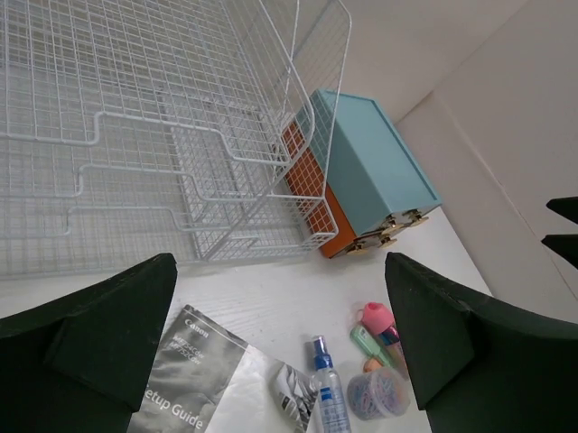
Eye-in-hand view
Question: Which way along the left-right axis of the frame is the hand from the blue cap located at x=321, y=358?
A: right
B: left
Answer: B

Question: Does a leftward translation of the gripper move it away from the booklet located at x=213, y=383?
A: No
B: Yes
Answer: A

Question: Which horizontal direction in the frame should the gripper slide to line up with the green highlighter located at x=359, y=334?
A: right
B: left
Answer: A

